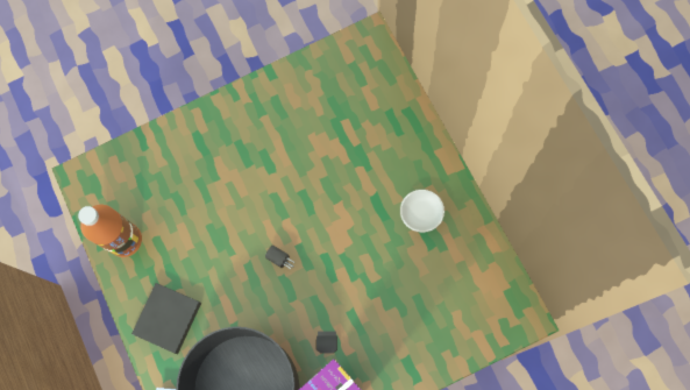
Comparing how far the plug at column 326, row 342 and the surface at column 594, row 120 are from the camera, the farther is the plug at column 326, row 342.
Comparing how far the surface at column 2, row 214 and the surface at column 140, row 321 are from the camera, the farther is the surface at column 2, row 214.
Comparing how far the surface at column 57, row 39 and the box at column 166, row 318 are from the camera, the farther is the surface at column 57, row 39.
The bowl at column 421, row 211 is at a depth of 1.48 metres.
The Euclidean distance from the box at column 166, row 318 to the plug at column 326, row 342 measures 0.30 metres.
